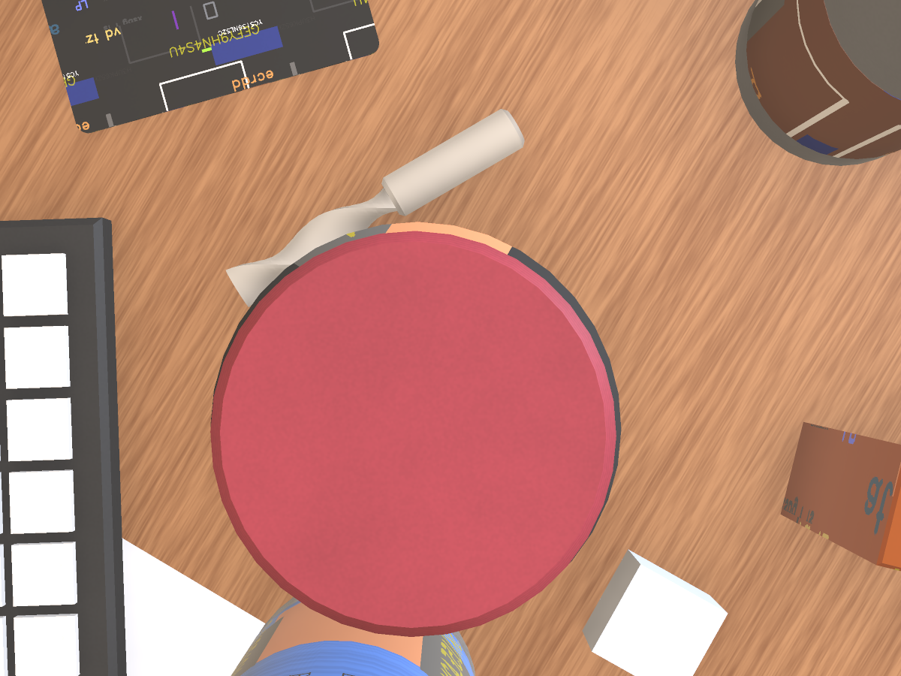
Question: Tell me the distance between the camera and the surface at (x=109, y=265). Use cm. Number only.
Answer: 37.6

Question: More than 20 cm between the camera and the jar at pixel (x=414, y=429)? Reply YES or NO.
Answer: YES

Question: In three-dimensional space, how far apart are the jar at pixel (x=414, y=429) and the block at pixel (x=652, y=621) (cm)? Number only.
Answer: 14.1

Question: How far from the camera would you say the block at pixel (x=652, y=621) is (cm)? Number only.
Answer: 35.6

